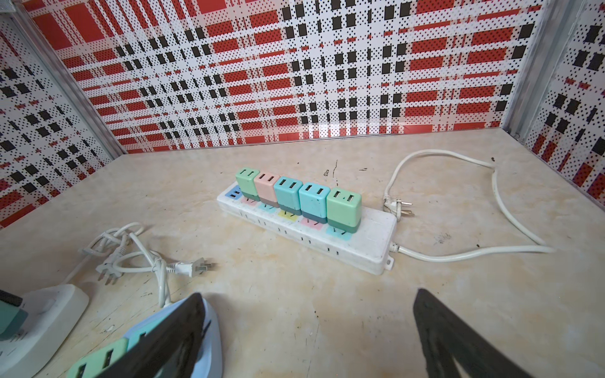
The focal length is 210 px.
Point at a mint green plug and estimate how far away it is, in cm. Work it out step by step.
Pixel: (343, 201)
Edge pixels: (338, 228), (349, 191)
Apparent size = √((349 − 338)² + (228 − 191)²) = 39 px
Actual size ≈ 4.8 cm
Depth = focal length × actual size / apparent size = 210 × 4.8 / 39 = 25.8 cm
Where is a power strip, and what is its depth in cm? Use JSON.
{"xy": [360, 248], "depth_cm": 25.8}
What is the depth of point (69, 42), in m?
0.58
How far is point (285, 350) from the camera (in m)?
0.22
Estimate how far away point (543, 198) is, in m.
0.31
